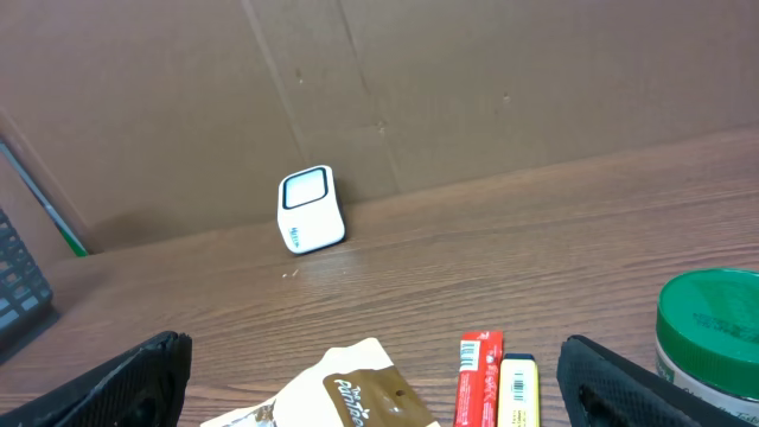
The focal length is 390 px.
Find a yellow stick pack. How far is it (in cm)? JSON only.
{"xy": [517, 392], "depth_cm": 25.6}
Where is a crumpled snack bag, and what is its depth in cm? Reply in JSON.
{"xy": [356, 397], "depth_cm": 28.4}
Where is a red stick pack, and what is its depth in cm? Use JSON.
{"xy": [478, 377], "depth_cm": 27.9}
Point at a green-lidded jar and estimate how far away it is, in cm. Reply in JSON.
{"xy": [712, 338], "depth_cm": 17.3}
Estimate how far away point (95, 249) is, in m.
0.929
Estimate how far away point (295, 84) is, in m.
0.605
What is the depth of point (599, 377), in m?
0.078
